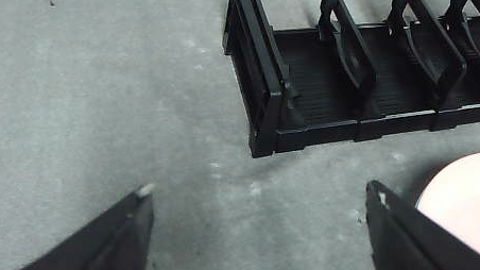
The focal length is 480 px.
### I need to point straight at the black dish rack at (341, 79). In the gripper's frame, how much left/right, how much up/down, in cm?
right by 6.8 and down by 7.1

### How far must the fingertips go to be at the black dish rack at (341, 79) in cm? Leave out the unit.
30.1

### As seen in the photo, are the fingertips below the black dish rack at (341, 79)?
yes

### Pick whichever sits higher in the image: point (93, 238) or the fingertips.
the fingertips

